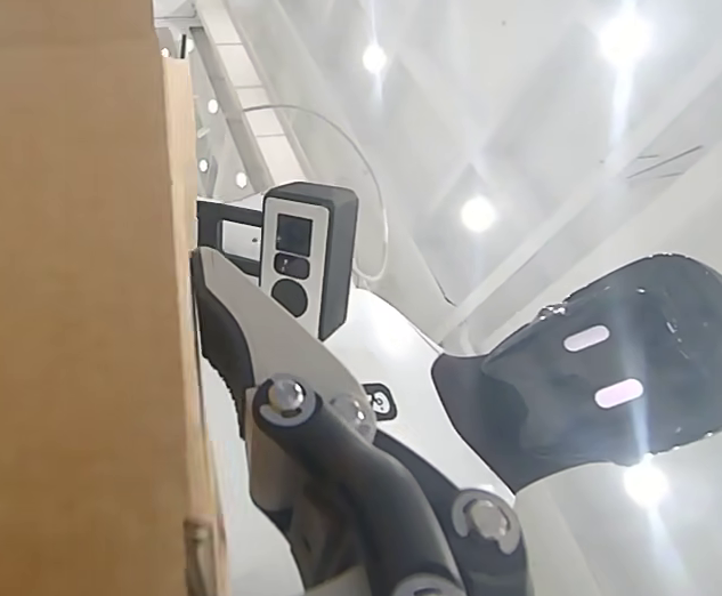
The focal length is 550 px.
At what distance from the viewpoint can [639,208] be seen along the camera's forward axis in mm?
4583

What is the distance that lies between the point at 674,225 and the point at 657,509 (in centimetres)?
207.2

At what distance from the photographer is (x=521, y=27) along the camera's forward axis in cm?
461.2

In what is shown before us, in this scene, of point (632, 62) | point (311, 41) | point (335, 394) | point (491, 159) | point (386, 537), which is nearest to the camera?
point (386, 537)

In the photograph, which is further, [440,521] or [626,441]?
[626,441]

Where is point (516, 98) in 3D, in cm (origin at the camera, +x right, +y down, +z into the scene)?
(127.8, -165.4, 478.0)

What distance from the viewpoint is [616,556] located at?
15.843 feet

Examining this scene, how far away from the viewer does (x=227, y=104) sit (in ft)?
21.126

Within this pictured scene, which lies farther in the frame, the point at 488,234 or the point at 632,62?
the point at 488,234

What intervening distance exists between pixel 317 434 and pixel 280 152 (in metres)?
6.581

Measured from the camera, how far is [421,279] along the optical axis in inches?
231.88

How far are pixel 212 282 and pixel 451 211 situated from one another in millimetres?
5607

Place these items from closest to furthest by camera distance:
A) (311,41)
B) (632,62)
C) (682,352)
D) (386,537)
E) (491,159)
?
(386,537)
(682,352)
(632,62)
(491,159)
(311,41)

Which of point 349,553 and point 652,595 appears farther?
point 652,595

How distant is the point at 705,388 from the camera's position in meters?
0.504

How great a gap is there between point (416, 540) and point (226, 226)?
0.756 ft

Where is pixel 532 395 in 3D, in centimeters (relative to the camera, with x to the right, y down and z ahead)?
(15.4, 8.8, 55.7)

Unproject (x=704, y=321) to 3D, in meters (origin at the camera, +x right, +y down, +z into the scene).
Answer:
(0.275, 0.017, 0.509)

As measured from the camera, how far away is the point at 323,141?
629.7 centimetres

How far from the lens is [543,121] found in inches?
191.57

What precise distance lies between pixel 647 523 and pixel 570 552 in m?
0.620

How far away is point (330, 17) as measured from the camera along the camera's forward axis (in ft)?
19.487
